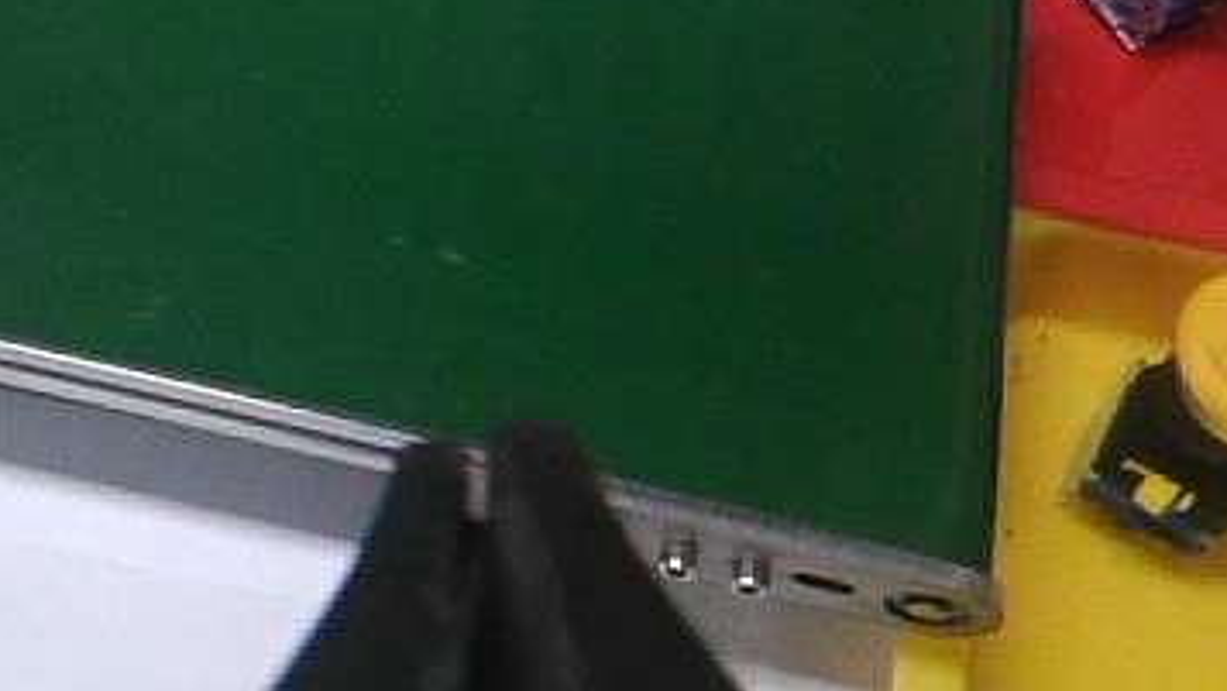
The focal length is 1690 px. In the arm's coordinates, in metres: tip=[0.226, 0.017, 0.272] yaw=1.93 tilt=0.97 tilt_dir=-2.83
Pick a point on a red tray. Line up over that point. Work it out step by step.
Red tray: at (1190, 142)
Spot straight below the gripper: below the picture
Gap right in the picture ~ 0.195 m
Gap up in the picture ~ 0.204 m
Picture right, in the arm's axes = (cos(yaw), sin(yaw)) = (cos(1.93), sin(1.93)) = (-0.352, 0.936)
Picture up, in the arm's axes = (-sin(yaw), cos(yaw)) = (-0.936, -0.352)
Move = gap right * picture right + gap up * picture up = 0.195 * (-0.352, 0.936) + 0.204 * (-0.936, -0.352) = (-0.260, 0.111) m
Goal = tip + move = (0.226, 0.017) + (-0.260, 0.111) = (-0.034, 0.128) m
Length of the move = sqrt((-0.260)**2 + 0.111**2) = 0.283 m
Lined up already (within 0.02 m)? 0.283 >= 0.02, so no
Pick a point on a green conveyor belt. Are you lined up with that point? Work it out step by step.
Green conveyor belt: at (434, 128)
Spot straight below the gripper: below the picture
Gap right in the picture ~ -0.003 m
Gap up in the picture ~ 0.159 m
Picture right, in the arm's axes = (cos(yaw), sin(yaw)) = (cos(1.93), sin(1.93)) = (-0.352, 0.936)
Picture up, in the arm's axes = (-sin(yaw), cos(yaw)) = (-0.936, -0.352)
Move = gap right * picture right + gap up * picture up = -0.003 * (-0.352, 0.936) + 0.159 * (-0.936, -0.352) = (-0.148, -0.059) m
Goal = tip + move = (0.226, 0.017) + (-0.148, -0.059) = (0.078, -0.042) m
Length of the move = sqrt((-0.148)**2 + (-0.059)**2) = 0.159 m
Lined up (within 0.02 m)? 0.159 >= 0.02, so no
